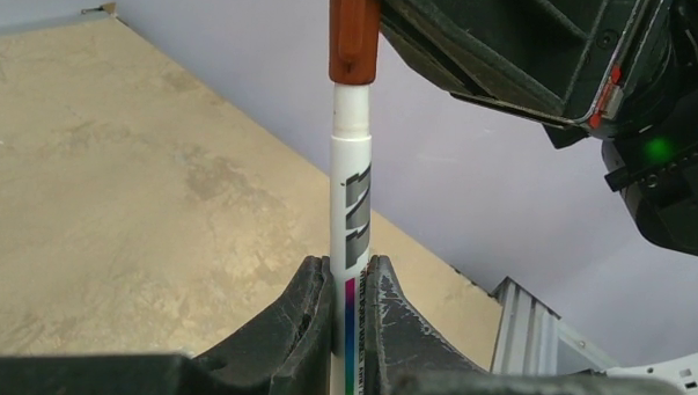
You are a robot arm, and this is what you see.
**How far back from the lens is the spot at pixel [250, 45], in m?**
It's about 0.721 m away.

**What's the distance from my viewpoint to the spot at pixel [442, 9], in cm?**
11.6 cm from the camera.

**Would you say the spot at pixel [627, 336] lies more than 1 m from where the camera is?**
no

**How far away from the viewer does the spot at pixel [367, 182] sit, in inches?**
The camera is 4.8 in from the spot at pixel [367, 182].

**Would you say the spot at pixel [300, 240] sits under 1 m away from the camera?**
yes

